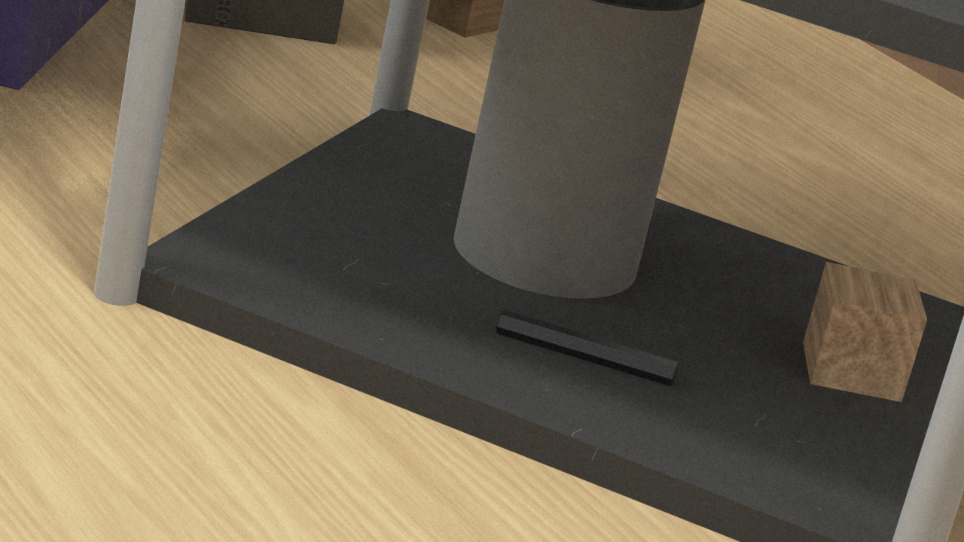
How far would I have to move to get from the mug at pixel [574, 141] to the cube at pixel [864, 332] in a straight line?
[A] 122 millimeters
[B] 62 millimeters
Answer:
A
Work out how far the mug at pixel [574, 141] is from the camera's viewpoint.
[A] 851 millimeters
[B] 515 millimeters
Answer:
A
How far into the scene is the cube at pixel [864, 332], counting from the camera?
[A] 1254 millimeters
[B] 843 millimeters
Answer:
B
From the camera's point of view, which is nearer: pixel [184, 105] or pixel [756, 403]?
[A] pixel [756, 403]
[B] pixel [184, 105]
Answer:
A
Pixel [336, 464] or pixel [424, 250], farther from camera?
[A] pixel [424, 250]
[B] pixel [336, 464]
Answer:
A
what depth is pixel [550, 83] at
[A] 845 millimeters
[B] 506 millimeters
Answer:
A
